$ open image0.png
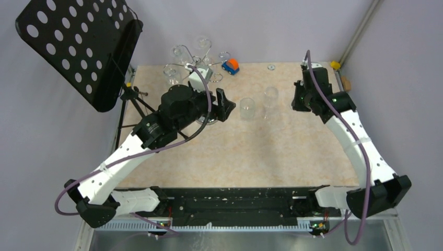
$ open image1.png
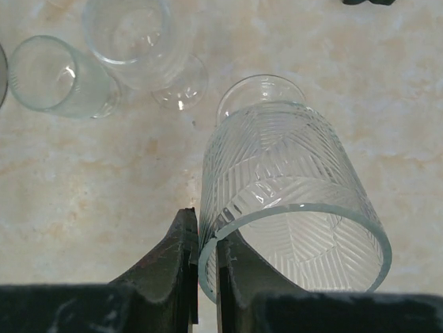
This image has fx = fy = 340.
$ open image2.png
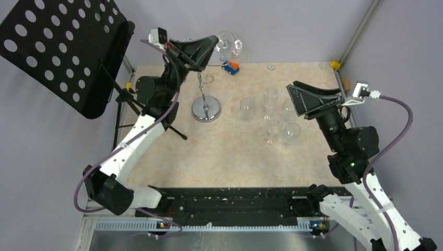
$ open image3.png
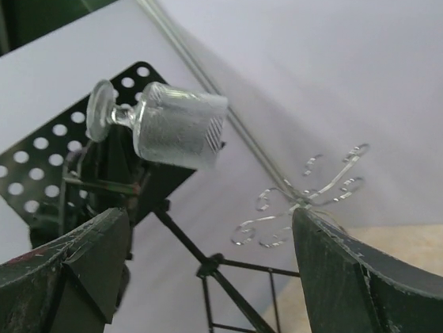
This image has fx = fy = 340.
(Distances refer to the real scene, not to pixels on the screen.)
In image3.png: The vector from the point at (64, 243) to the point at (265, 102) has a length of 883 mm.
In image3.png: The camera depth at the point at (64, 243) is 101 mm.
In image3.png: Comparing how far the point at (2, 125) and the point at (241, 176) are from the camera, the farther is the point at (241, 176).
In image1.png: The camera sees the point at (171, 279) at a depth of 75 mm.
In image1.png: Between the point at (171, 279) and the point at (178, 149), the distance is 336 mm.
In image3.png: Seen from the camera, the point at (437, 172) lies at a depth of 708 mm.
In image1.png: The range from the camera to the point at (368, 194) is 389 mm.
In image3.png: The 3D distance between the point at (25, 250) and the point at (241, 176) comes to 591 mm.
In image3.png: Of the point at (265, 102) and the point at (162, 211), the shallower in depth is the point at (162, 211).
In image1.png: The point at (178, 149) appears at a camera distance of 405 mm.
